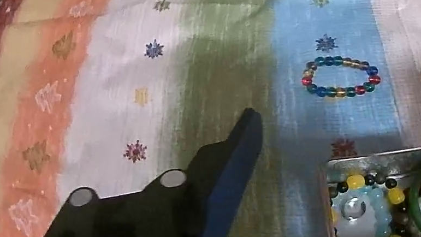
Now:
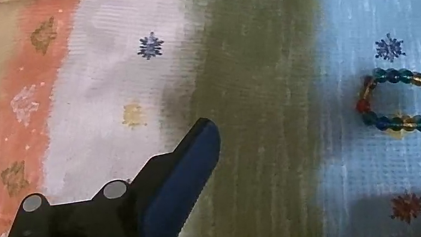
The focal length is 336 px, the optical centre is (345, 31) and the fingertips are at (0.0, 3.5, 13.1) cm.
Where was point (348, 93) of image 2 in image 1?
[296, 74]
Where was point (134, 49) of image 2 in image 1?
[142, 52]
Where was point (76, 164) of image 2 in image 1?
[94, 136]
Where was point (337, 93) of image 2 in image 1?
[288, 75]
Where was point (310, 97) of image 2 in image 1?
[270, 78]
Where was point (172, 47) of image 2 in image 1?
[170, 49]
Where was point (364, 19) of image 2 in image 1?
[307, 25]
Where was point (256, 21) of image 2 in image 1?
[231, 30]
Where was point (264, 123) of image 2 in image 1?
[237, 96]
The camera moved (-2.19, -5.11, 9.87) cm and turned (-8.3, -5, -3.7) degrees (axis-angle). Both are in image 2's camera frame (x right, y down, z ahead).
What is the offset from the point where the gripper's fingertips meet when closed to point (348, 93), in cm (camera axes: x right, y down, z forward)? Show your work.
In image 1: (296, 74)
Lens distortion: small
Corrected for the turn = (296, 74) rotated by (8.3, 5, 3.7) degrees = (325, 23)
Disparity in y = 23 - 93 = -70 px
Pixels from centre = 23 - 31 = -8 px
Depth = (focal length * move down - pixels from centre * move ahead) / disparity = (336 * (-5.11) - (-8) * 9.87) / (-70) = (-1716.96 - (-78.96)) / (-70) = -1638 / (-70) = 23.4 cm
Right of the camera = (x - centre x) * depth / focal length = (348 - 345) * 23.4 / 336 = 0.2 cm
Down from the camera = (y - centre y) * depth / focal length = (93 - 31) * 23.4 / 336 = 4.3 cm
Offset = (right, down, depth) - fingertips = (0.2, 4.3, 23.4) - (0.0, 3.5, 13.1) = (0.2, 0.8, 10.3) cm
Between the fingers? no
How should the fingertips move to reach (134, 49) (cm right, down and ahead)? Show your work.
In image 1: (142, 52)
Lens distortion: noticeable, but triangulation still works here
Corrected for the turn = (142, 52) rotated by (8.3, 5, 3.7) degrees = (180, -8)
Disparity in y = -8 - 49 = -57 px
Pixels from centre = -8 - 31 = -39 px
Depth = (focal length * move down - pixels from centre * move ahead) / disparity = (336 * (-5.11) - (-39) * 9.87) / (-57) = (-1716.96 - (-384.93)) / (-57) = -1332.03 / (-57) = 23.4 cm
Right of the camera: about -17.1 cm
Down from the camera: about 1.4 cm
Offset = (right, down, depth) - fingertips = (-17.1, 1.4, 23.4) - (0.0, 3.5, 13.1) = (-17.1, -2.1, 10.3) cm
Between the fingers? no
